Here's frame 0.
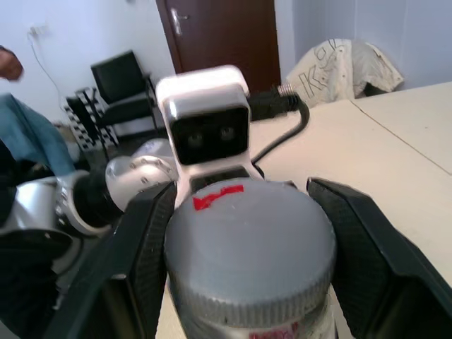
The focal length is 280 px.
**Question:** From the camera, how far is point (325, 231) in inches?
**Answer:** 3.0 inches

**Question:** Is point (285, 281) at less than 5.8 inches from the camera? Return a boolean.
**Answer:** true

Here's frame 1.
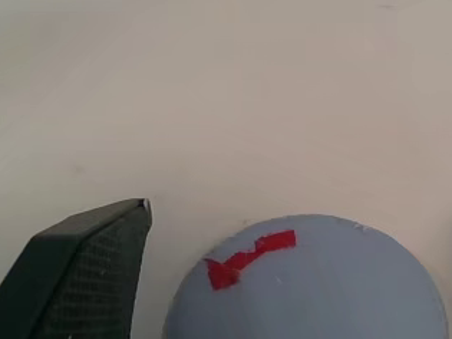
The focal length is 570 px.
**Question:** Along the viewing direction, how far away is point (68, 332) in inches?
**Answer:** 2.7 inches

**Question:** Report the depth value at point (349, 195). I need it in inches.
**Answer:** 4.9 inches

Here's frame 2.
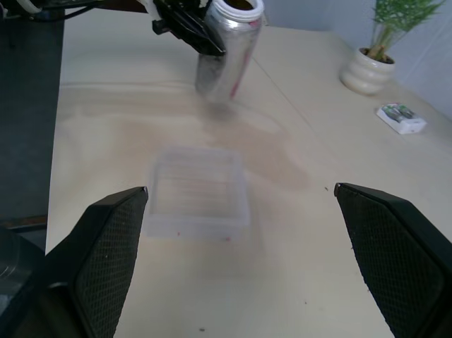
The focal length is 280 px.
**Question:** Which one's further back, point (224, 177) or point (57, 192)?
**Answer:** point (224, 177)

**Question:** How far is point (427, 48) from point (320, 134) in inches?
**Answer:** 16.9 inches

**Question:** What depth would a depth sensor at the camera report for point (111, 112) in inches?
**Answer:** 15.9 inches

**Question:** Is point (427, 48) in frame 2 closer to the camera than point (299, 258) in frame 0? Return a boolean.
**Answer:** false

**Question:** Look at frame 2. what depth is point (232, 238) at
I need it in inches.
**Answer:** 11.6 inches

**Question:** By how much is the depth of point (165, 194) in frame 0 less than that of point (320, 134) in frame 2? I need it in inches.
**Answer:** 15.4 inches

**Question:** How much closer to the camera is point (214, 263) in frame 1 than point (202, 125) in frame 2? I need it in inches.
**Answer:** 13.1 inches

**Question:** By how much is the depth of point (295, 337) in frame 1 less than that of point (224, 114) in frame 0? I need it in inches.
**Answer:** 2.1 inches

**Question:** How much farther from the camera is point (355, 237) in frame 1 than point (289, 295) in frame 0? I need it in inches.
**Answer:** 1.2 inches

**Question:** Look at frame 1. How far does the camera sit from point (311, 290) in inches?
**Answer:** 3.4 inches

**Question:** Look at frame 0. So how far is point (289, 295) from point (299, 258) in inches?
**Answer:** 0.4 inches

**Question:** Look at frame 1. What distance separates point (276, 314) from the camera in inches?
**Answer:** 3.3 inches

